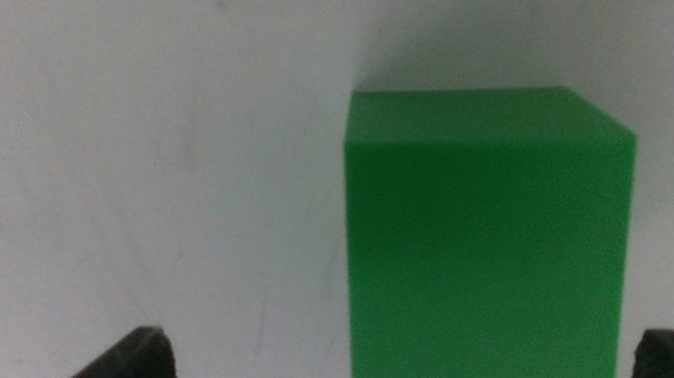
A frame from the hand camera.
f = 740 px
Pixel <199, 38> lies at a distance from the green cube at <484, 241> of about 78 mm.
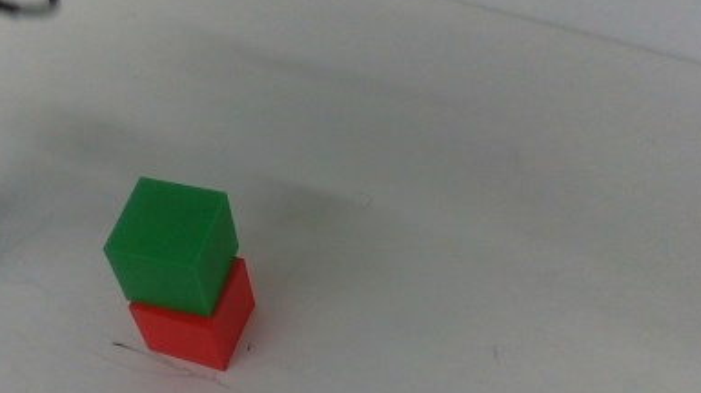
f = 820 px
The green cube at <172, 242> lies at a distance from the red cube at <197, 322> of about 56 mm.
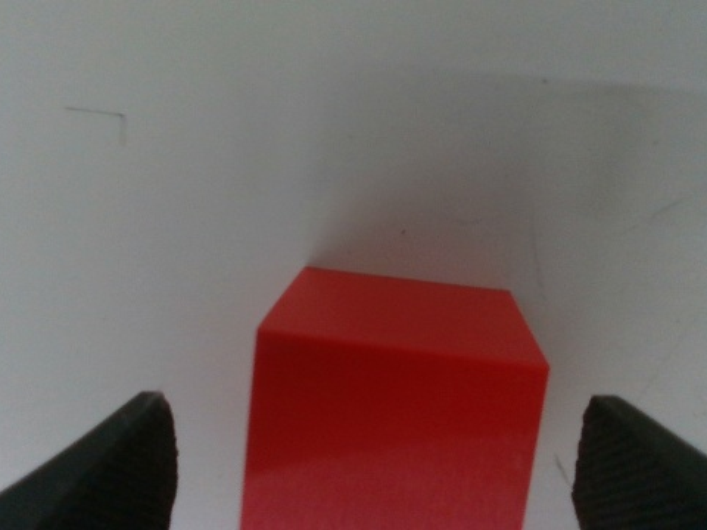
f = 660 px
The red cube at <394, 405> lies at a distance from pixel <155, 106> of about 89 mm.
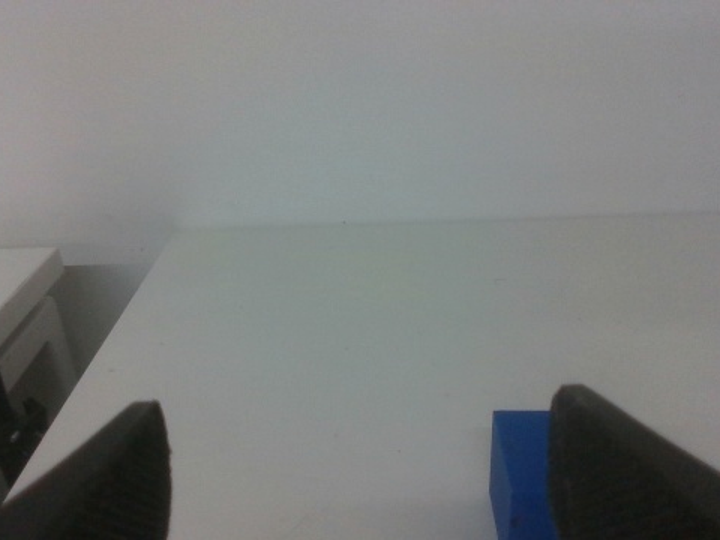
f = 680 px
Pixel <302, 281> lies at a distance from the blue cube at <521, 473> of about 304 mm.
